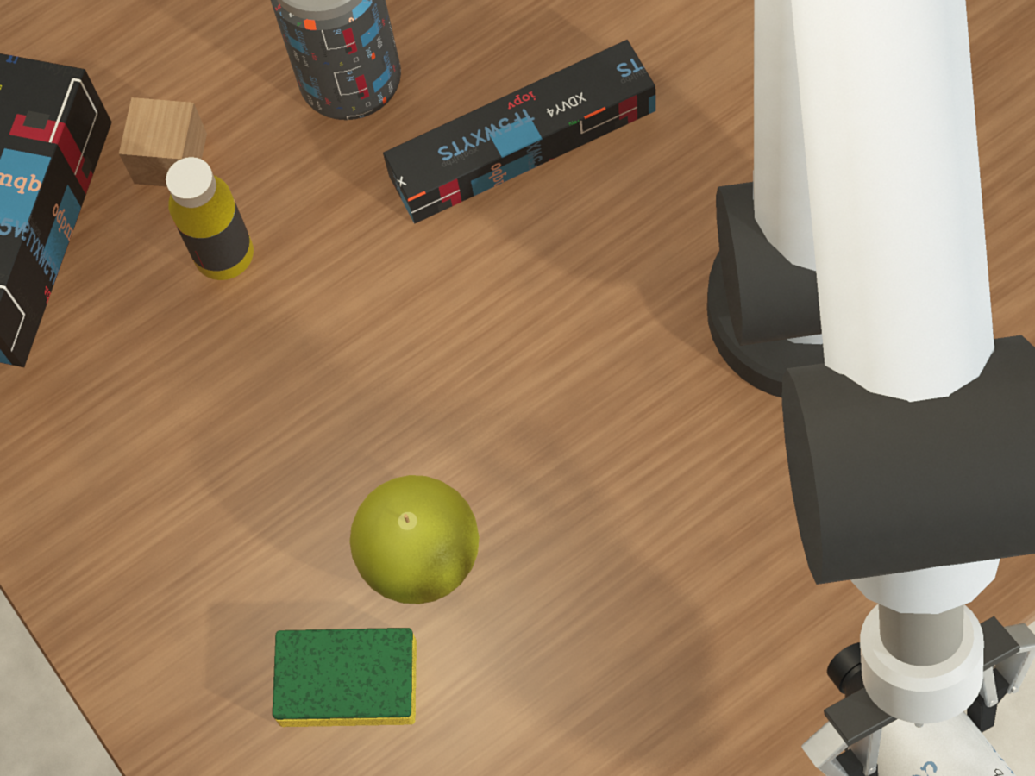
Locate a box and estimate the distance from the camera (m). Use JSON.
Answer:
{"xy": [521, 131], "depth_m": 1.422}

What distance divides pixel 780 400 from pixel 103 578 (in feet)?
1.514

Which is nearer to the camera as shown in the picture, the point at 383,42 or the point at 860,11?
the point at 860,11

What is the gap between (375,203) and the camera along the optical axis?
4.756ft

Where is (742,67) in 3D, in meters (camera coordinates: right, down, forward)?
(0.160, -0.228, 1.471)

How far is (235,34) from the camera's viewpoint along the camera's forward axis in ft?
4.952

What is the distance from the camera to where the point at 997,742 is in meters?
1.973

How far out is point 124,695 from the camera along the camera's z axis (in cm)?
132.9

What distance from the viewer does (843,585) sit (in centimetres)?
132.4

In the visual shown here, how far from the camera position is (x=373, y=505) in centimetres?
129.3

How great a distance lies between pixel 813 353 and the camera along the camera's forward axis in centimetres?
134.7

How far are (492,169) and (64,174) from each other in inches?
11.56

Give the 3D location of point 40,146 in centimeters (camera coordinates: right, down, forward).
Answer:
(-32.2, -16.3, 139.8)

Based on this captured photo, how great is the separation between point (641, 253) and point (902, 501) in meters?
0.534

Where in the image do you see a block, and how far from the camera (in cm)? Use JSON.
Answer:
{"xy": [159, 138], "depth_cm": 143.0}

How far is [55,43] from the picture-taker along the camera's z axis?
151.7 centimetres

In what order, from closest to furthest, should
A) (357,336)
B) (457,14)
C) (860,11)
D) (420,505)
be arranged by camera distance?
(860,11)
(420,505)
(357,336)
(457,14)

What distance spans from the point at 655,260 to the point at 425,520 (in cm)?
26.6

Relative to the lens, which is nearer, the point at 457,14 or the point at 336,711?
the point at 336,711
